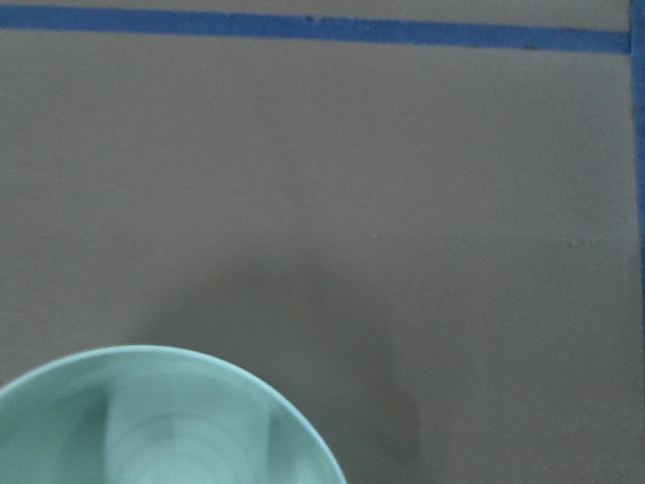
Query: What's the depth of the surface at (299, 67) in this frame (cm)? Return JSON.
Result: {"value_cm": 18}
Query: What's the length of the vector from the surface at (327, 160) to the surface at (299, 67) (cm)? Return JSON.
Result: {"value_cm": 4}
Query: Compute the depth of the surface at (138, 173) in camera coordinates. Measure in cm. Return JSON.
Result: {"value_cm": 17}
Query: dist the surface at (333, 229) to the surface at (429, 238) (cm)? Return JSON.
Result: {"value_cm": 4}
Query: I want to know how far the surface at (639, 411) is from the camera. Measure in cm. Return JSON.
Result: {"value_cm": 18}
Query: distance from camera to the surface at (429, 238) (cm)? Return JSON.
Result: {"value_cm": 18}
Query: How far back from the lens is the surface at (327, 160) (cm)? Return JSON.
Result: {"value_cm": 18}
